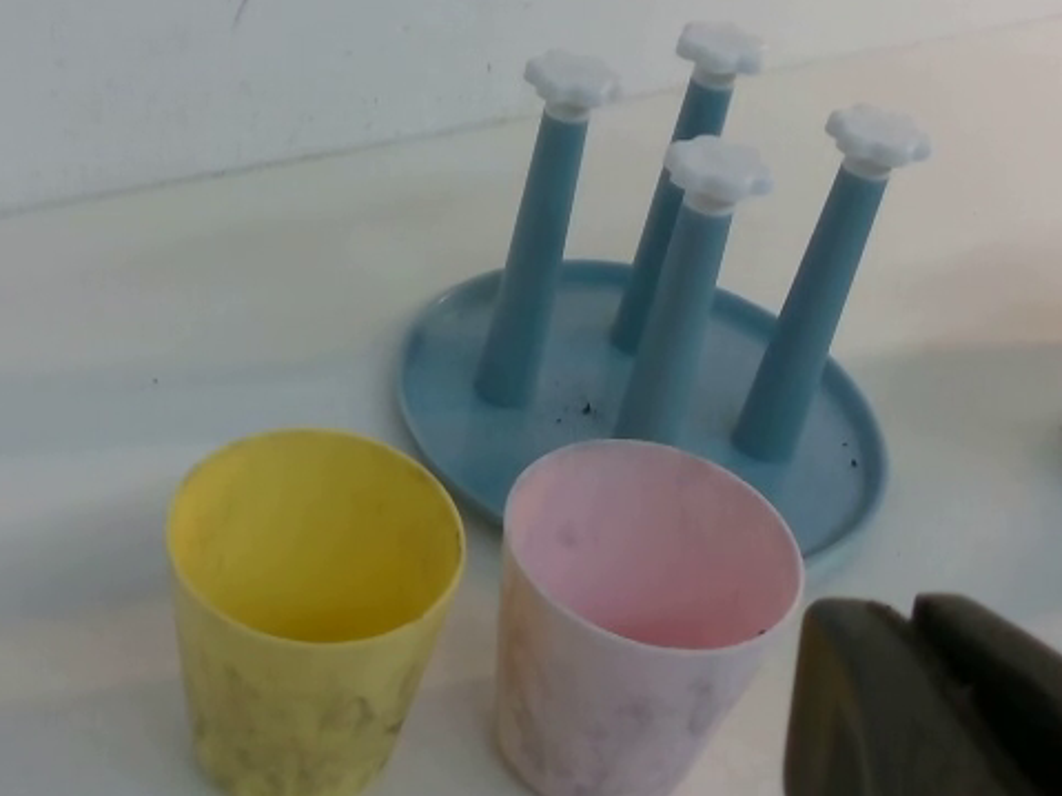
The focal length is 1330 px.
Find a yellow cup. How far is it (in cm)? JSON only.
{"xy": [315, 613], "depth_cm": 38.8}
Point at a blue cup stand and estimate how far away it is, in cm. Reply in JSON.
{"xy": [655, 364], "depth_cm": 46.6}
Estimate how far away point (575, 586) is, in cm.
38.3
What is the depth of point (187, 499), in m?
0.344
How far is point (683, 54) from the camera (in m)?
0.499
